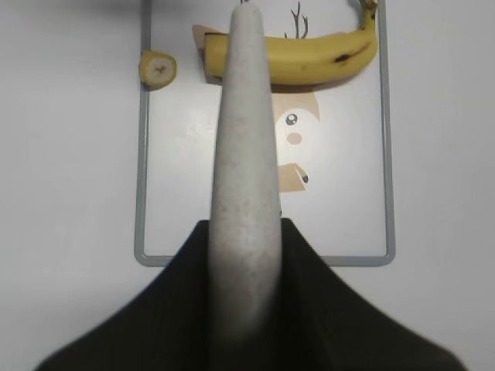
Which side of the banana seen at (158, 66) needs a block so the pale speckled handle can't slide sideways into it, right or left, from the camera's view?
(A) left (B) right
B
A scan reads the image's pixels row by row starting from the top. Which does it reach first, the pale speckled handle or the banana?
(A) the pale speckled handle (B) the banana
B
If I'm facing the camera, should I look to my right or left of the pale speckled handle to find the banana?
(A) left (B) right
B
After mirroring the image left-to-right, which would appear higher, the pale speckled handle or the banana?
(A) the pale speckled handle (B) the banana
B
